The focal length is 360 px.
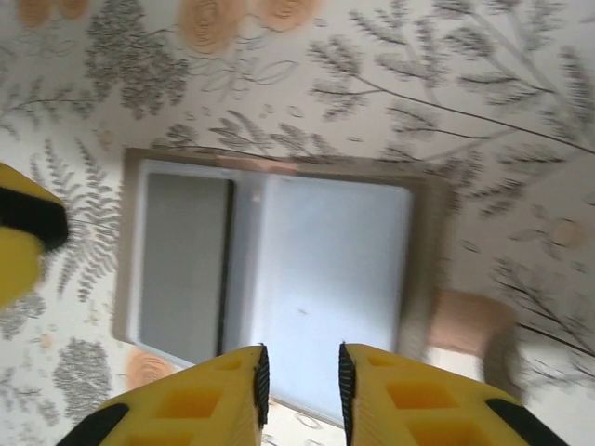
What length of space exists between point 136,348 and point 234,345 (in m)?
0.076

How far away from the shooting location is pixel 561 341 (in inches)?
4.57

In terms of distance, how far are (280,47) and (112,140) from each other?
0.368 feet

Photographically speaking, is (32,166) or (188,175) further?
(32,166)

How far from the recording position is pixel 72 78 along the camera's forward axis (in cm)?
21.6

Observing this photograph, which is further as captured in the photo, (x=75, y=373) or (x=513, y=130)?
(x=75, y=373)

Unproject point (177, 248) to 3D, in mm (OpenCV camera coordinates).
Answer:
(-59, 12, 173)

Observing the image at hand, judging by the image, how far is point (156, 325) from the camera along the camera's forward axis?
0.181 m

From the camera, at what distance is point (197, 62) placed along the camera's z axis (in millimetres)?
175

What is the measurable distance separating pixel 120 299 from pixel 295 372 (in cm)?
11.6

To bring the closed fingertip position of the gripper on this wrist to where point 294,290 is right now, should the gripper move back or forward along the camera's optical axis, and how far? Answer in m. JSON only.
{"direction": "forward", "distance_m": 0.054}

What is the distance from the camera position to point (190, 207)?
16.8 cm

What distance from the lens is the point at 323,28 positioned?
147 mm

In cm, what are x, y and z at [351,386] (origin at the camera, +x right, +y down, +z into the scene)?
(1.1, 3.5, 7.8)

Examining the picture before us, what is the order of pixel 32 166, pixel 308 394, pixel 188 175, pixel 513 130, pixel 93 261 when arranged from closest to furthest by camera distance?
pixel 513 130, pixel 308 394, pixel 188 175, pixel 93 261, pixel 32 166

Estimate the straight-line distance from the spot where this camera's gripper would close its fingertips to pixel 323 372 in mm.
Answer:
55

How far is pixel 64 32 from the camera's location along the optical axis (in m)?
0.218

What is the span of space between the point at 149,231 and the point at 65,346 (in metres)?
0.116

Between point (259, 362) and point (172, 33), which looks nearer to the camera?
point (259, 362)

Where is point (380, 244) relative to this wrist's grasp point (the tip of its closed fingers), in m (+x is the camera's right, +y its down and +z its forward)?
(0.028, -0.028, 0.038)

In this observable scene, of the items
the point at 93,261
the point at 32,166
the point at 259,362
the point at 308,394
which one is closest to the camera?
the point at 259,362

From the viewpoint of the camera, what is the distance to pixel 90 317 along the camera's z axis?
21.7cm

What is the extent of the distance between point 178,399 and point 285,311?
0.083m

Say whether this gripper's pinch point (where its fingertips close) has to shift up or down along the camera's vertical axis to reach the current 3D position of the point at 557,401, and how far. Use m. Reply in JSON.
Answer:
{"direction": "down", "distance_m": 0.023}

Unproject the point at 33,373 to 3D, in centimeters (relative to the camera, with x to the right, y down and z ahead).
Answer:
(-18.2, 10.3, 24.5)

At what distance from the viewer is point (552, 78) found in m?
0.115

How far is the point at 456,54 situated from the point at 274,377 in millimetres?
143
